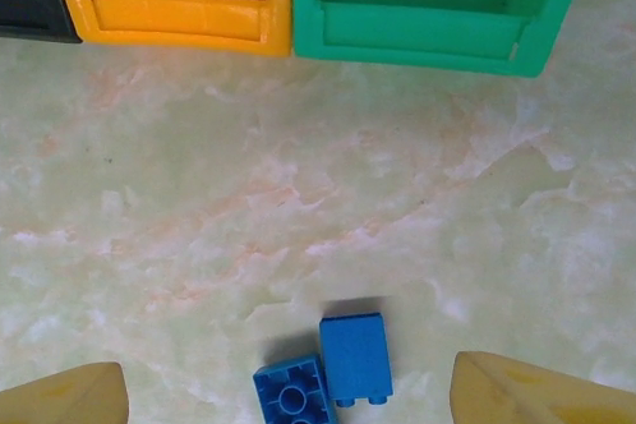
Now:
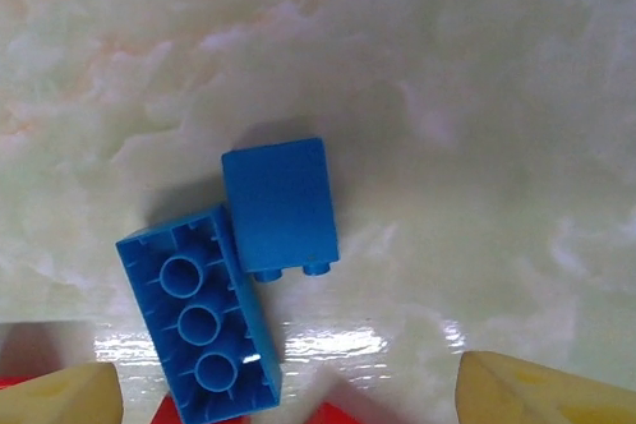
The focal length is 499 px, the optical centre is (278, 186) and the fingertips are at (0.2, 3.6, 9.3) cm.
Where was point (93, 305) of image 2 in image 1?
[224, 418]
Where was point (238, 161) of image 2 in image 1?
[328, 325]
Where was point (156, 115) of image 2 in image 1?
[276, 293]
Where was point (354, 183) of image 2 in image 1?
[402, 343]
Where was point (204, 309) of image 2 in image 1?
[306, 423]
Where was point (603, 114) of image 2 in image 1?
[564, 305]
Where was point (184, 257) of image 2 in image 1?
[295, 387]
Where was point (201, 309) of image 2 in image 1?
[303, 423]
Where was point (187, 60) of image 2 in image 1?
[297, 260]
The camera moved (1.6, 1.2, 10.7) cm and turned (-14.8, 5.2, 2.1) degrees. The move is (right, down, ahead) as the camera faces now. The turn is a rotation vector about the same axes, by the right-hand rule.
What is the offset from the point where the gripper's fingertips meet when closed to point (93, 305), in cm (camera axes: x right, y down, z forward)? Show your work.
Same point in image 1: (224, 418)
Lens distortion: small
Corrected for the turn = (224, 418) rotated by (14.8, -5.2, -2.1) degrees = (189, 279)
Parallax in x = 189 − 93 = 96 px
Pixels from centre = 189 − 278 = -89 px
Depth = (focal length × move right − pixels from centre × move ahead) ÷ parallax = (499 × 1.6 − (-89) × 10.7) ÷ 96 = (798.4 − (-952.3)) ÷ 96 = 1750.7 ÷ 96 = 18.2 cm
Right of the camera = (x − centre x) × depth ÷ focal length = (93 − 278) × 18.2 ÷ 499 = -6.7 cm
Down from the camera = (y − centre y) × depth ÷ focal length = (305 − 186) × 18.2 ÷ 499 = 4.3 cm
Offset = (right, down, depth) − fingertips = (-6.7, 4.3, 18.2) − (0.2, 3.6, 9.3) = (-6.9, 0.7, 8.9) cm
If I closed now, would that point be between the fingertips? no
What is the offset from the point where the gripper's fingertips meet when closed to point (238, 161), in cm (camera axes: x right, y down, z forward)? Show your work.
Same point in image 1: (328, 325)
Lens distortion: small
Corrected for the turn = (328, 325) rotated by (14.8, -5.2, -2.1) degrees = (284, 191)
Parallax in x = 284 − 238 = 46 px
Pixels from centre = 284 − 278 = 6 px
Depth = (focal length × move right − pixels from centre × move ahead) ÷ parallax = (499 × 1.6 − 6 × 10.7) ÷ 46 = (798.4 − 64.2) ÷ 46 = 734.2 ÷ 46 = 16.0 cm
Right of the camera = (x − centre x) × depth ÷ focal length = (238 − 278) × 16.0 ÷ 499 = -1.3 cm
Down from the camera = (y − centre y) × depth ÷ focal length = (161 − 186) × 16.0 ÷ 499 = -0.8 cm
Offset = (right, down, depth) − fingertips = (-1.3, -0.8, 16.0) − (0.2, 3.6, 9.3) = (-1.5, -4.4, 6.7) cm
If I closed now, would that point be between the fingertips? no
